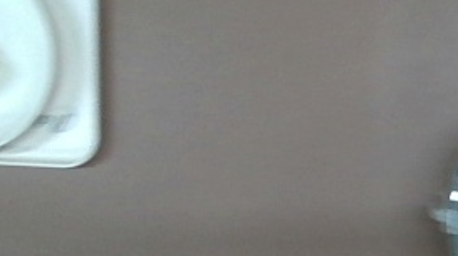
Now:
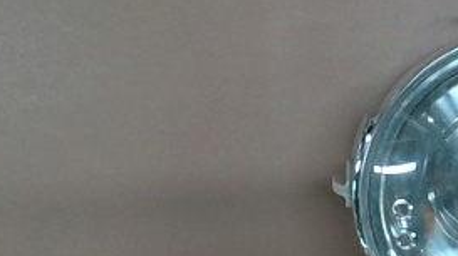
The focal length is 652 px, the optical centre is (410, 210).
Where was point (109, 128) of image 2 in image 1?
[230, 153]
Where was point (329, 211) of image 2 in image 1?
[427, 238]
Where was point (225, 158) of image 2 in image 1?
[332, 184]
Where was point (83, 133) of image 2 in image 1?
[206, 157]
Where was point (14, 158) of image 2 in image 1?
[145, 178]
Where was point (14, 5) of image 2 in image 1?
[155, 42]
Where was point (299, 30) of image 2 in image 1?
[406, 67]
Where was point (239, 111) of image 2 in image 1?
[347, 141]
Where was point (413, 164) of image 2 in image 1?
out of view
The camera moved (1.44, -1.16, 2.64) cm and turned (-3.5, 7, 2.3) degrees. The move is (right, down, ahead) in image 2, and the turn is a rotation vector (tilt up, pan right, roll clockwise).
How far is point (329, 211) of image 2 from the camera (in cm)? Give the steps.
Match in image 1: (427, 238)
Lens distortion: small
With the camera's turn undone = (427, 238) rotated by (3.5, -7, -2.3) degrees = (347, 199)
Shift in x = 347 − 329 = 18 px
Pixels from centre = 347 − 410 = -63 px
Depth = (focal length × move right − pixels from centre × move ahead) ÷ shift = (652 × 1.44 − (-63) × 2.64) ÷ 18 = (938.88 − (-166.32)) ÷ 18 = 1105.2 ÷ 18 = 61.4 cm
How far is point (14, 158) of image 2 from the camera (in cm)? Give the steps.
Match in image 1: (145, 178)
Lens distortion: too large to triangulate
Depth by eye ≈ 59.6 cm
